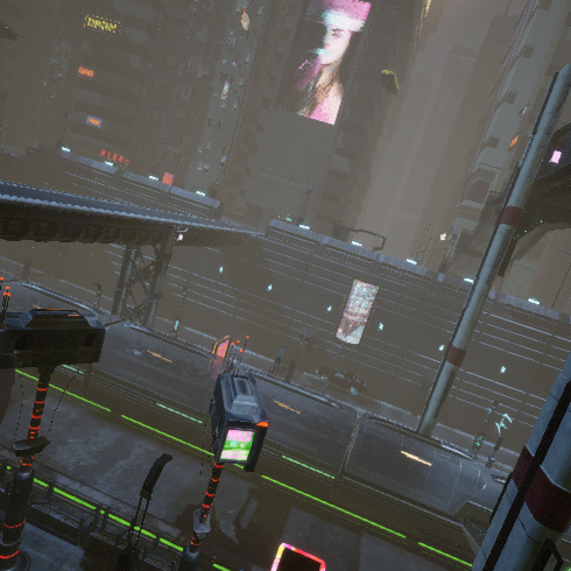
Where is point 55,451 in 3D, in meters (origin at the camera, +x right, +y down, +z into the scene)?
(-12.29, 9.00, 21.20)

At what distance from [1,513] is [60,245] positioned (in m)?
33.8

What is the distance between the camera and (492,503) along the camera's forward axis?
66.0 feet

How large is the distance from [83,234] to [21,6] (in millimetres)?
65085

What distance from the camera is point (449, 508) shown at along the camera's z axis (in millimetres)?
20698

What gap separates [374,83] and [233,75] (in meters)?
18.8

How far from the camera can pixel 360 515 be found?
2162 cm

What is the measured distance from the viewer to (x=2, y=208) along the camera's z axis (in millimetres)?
15051

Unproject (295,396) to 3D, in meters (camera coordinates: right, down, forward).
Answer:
(1.00, 9.87, 32.80)

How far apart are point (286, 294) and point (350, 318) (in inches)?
280

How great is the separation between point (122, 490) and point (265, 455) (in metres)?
7.41

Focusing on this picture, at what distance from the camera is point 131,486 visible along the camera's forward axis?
2010 centimetres

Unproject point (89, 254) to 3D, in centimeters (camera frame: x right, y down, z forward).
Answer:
(-2195, -342, 4457)

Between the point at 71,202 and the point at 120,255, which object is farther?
the point at 120,255

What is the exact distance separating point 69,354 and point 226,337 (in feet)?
52.9

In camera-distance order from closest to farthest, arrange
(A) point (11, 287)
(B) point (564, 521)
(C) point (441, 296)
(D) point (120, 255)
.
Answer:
(B) point (564, 521), (A) point (11, 287), (C) point (441, 296), (D) point (120, 255)

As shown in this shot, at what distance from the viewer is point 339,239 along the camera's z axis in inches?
1555

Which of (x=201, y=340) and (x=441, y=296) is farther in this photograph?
(x=201, y=340)

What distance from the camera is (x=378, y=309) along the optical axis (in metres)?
36.3

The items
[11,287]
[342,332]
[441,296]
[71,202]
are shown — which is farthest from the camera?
[342,332]

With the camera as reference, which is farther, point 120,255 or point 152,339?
point 120,255

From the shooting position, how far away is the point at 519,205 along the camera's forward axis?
20.6m

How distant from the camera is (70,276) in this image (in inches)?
1802
